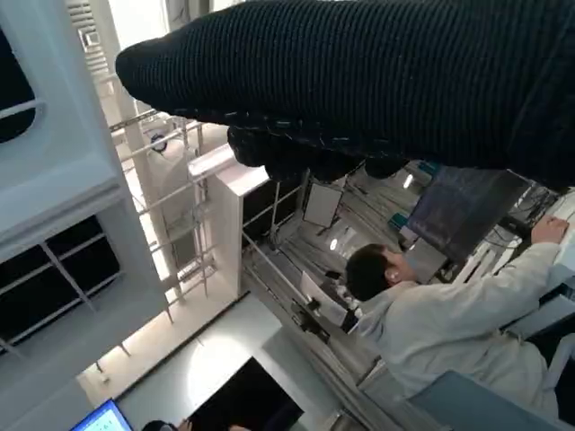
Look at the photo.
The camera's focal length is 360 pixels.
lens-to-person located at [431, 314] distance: 95 centimetres
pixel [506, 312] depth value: 86 centimetres
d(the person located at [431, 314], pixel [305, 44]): 101 centimetres
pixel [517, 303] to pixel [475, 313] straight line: 10 centimetres
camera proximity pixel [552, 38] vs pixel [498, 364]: pixel [552, 38]
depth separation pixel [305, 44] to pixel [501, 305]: 79 centimetres
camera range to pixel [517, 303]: 85 centimetres
